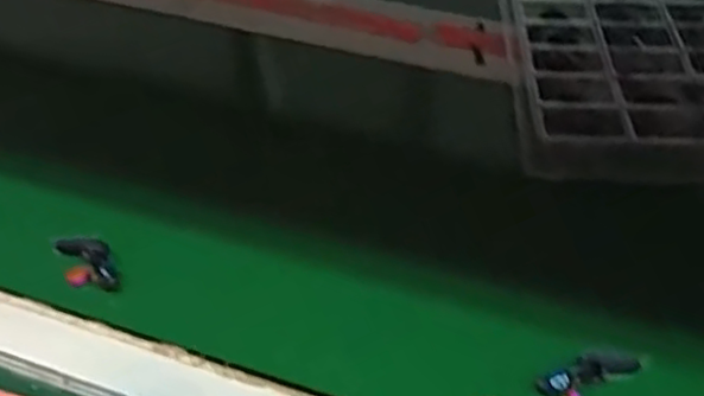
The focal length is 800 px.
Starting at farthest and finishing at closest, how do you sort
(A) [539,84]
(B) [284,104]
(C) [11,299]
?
(B) [284,104] > (A) [539,84] > (C) [11,299]

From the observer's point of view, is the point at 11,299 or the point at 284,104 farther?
the point at 284,104

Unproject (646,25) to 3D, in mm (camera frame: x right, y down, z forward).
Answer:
(226, -133, 617)

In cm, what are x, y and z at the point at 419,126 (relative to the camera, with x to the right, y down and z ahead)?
(11.8, -12.4, 139.9)

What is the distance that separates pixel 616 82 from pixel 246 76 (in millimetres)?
886

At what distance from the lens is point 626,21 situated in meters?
0.62

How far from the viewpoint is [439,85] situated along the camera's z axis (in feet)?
4.47

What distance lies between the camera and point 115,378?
16.77 inches

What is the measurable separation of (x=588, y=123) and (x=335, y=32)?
232 millimetres

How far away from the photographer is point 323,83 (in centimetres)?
136.0

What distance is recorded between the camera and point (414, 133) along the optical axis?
1.40m

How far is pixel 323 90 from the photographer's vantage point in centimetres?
136.8

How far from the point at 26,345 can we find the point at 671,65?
46.0 centimetres

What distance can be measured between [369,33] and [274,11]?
0.09 m

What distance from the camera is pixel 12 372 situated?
429mm

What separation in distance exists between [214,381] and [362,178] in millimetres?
1016

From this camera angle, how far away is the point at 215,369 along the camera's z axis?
0.43 meters

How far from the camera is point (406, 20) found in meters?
0.66

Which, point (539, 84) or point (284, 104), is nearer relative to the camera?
point (539, 84)

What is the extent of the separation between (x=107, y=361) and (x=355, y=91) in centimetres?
97.9

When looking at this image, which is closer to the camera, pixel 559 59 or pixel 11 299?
pixel 11 299

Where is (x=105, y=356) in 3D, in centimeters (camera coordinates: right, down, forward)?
(-13.3, 8.6, 43.7)

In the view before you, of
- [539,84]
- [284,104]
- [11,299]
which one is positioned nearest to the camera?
[11,299]
